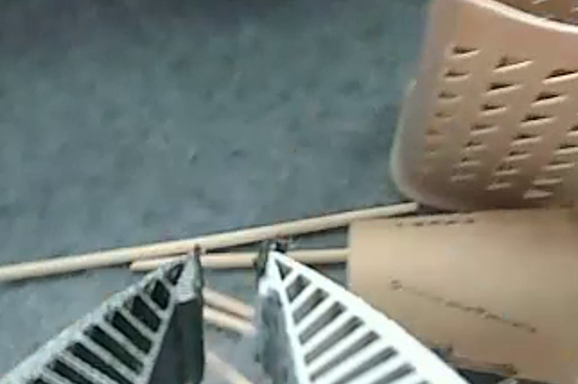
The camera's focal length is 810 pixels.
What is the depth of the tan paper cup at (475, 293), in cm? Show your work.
Physical size ≈ 5.7 cm
Endpoints: (472, 215), (478, 369)
Size in pixels = sqrt((478 - 472)^2 + (369 - 215)^2) = 154 px
Distance from the camera = focal length * physical size / size in pixels = 810 * 5.7 / 154 = 30.0 cm
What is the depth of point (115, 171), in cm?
39.5
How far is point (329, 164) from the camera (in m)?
0.389
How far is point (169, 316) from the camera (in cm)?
11.9
